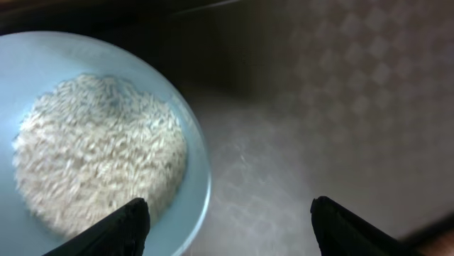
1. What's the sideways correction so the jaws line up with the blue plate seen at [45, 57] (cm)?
7.6 cm to the left
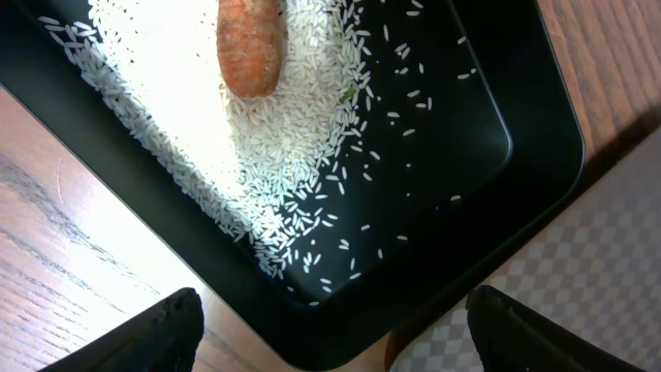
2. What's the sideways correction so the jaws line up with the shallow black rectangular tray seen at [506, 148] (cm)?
10.8 cm to the right
